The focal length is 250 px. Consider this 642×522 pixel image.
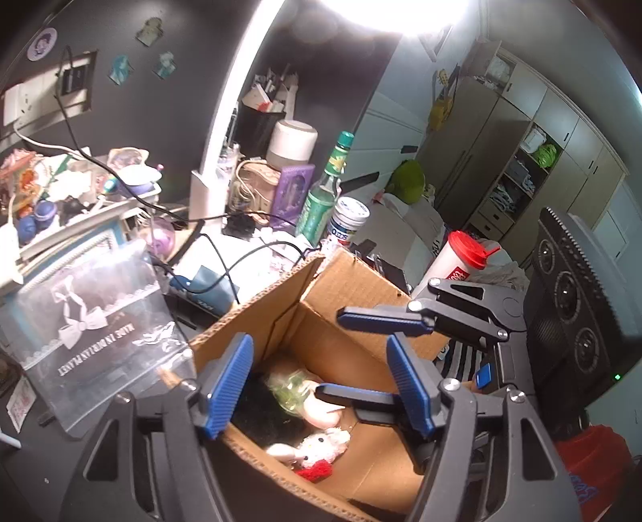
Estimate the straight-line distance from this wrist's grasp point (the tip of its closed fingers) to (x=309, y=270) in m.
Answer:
0.09

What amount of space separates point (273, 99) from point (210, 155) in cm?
22.3

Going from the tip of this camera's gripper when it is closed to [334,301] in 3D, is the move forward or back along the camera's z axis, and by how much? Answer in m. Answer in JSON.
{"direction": "forward", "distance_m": 0.112}

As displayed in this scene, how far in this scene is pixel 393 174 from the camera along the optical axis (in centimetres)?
128.3

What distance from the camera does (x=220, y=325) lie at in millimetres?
134

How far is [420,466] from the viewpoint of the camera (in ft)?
0.26

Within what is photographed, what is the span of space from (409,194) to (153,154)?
1352 mm

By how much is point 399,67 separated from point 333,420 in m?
1.12

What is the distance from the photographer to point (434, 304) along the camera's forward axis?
141 mm

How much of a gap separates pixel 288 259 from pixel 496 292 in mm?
339

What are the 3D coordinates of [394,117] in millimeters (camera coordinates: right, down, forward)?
(313, -652, 860)

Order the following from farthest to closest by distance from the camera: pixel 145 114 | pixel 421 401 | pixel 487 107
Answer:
pixel 487 107 → pixel 145 114 → pixel 421 401

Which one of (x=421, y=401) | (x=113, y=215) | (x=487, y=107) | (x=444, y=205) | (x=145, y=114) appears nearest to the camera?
(x=421, y=401)

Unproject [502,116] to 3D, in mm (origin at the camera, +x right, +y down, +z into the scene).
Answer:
(1768, -1495, 1519)

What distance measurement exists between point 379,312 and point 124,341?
28.2cm

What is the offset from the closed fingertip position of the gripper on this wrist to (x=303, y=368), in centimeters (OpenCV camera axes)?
(-2.2, 9.3, 17.6)

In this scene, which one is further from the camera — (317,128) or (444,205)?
(444,205)

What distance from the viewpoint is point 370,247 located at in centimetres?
54.0

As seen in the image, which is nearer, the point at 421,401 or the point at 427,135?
the point at 421,401

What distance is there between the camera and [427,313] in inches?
5.51

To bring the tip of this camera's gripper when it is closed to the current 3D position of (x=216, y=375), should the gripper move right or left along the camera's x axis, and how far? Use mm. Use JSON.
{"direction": "left", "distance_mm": 39}

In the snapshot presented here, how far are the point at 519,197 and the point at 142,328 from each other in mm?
3034

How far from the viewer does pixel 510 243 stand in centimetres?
209.3

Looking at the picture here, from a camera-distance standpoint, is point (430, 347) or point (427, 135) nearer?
point (430, 347)

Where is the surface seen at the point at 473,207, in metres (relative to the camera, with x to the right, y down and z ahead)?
(1.623, -0.671, 2.177)

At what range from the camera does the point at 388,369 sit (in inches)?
9.22

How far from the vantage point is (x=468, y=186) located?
210.6 centimetres
